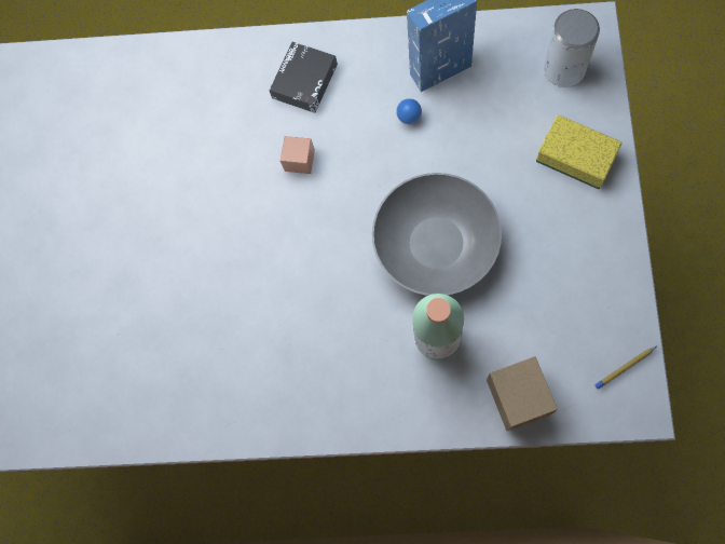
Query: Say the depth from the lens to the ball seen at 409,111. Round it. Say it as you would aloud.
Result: One hundred twenty-four centimetres.
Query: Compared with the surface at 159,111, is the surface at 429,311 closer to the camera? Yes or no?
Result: Yes.
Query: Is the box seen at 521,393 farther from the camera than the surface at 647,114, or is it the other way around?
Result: The surface at 647,114.
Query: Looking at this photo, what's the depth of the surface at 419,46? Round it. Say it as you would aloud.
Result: One hundred sixteen centimetres.
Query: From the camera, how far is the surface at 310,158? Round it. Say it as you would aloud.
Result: One hundred twenty-five centimetres.
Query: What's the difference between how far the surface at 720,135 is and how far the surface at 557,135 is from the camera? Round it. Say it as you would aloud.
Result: Ninety-three centimetres.
